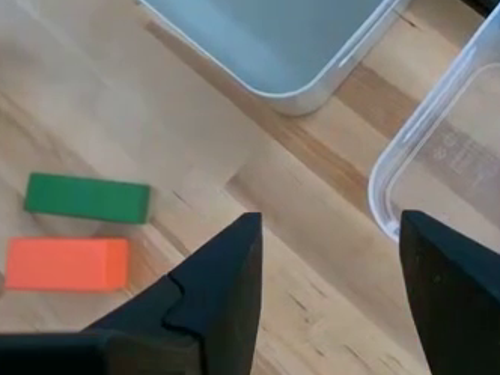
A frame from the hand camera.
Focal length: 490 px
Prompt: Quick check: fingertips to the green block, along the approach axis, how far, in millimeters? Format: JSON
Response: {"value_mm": 174}

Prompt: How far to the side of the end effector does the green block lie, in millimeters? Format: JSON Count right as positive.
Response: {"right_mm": -150}

